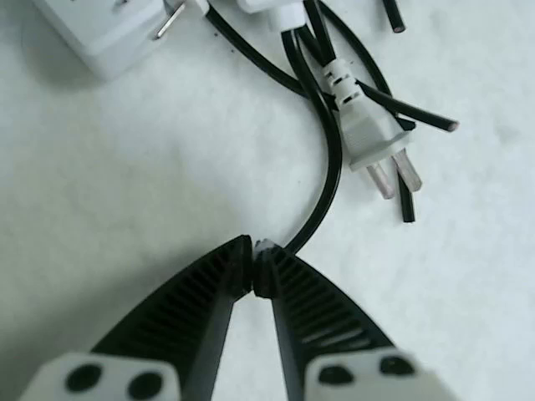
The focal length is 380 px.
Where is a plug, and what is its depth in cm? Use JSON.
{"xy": [376, 138], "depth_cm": 12.7}
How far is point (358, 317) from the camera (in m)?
0.093
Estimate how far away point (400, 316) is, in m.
0.147
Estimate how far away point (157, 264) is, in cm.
12.9
